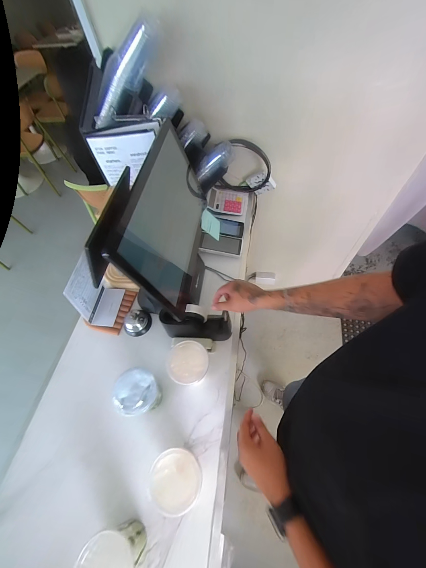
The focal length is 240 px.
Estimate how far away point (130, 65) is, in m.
0.594
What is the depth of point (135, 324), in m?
0.674
